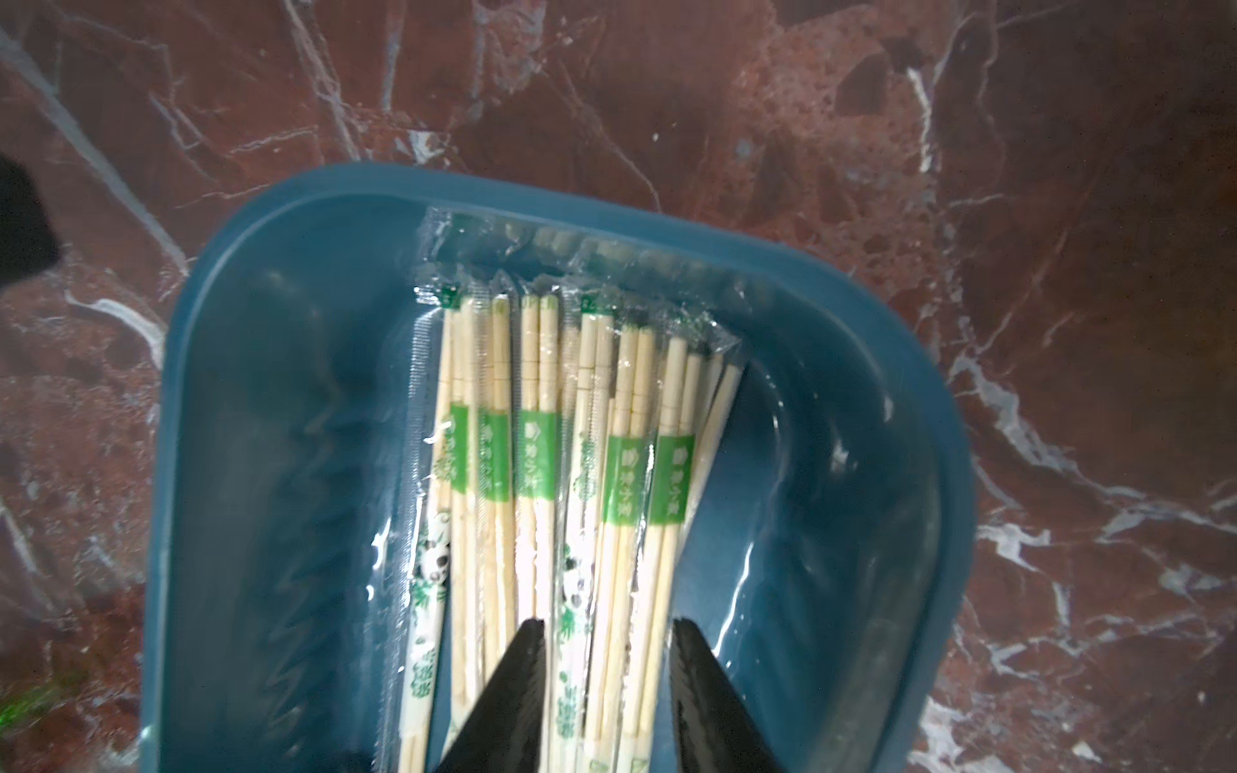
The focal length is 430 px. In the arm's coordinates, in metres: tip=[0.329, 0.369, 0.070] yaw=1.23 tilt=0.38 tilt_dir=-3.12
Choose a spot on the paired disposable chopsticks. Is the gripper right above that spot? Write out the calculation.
Paired disposable chopsticks: at (528, 462)
Where the gripper would land: (629, 540)
Gap right in the image ≈ -0.034 m
Gap up in the image ≈ 0.023 m
Image right, in the arm's axes = (cos(yaw), sin(yaw)) = (cos(1.23), sin(1.23)) = (0.334, 0.942)
Image up, in the arm's axes = (-sin(yaw), cos(yaw)) = (-0.942, 0.334)
Move = gap right × image right + gap up × image up = -0.034 × (0.334, 0.942) + 0.023 × (-0.942, 0.334) = (-0.033, -0.024) m
Goal = tip + move = (0.329, 0.369) + (-0.033, -0.024) = (0.296, 0.345) m
Length of the move = √((-0.033)² + (-0.024)²) = 0.041 m
Lined up (within 0.02 m)? 0.041 ≥ 0.02, so no
